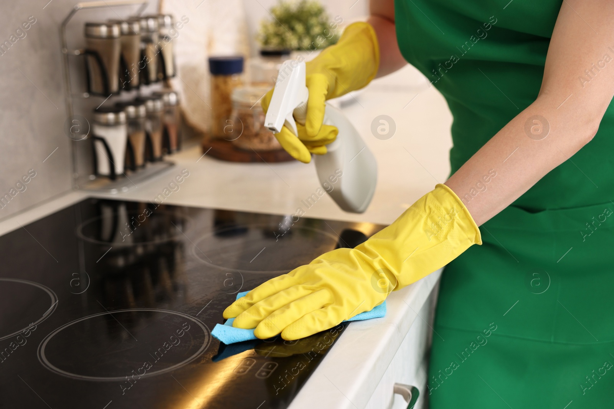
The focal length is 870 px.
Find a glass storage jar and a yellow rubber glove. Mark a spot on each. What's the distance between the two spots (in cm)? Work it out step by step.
Glass storage jar: at (223, 90), depth ≈ 157.4 cm
Yellow rubber glove: at (360, 271), depth ≈ 92.7 cm
Gap across the image ≈ 34.5 cm
Depth gap = 157.4 − 92.7 = 64.7 cm
Total distance = √(gap across the image² + depth gap²) = √(34.5² + 64.7²) = 73.3 cm
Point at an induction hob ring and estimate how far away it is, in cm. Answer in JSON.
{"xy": [123, 378], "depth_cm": 82.3}
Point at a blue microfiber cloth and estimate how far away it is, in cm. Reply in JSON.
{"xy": [248, 334], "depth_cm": 87.5}
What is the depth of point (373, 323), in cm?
90.3
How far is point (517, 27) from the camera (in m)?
0.994
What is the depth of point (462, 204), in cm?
91.6
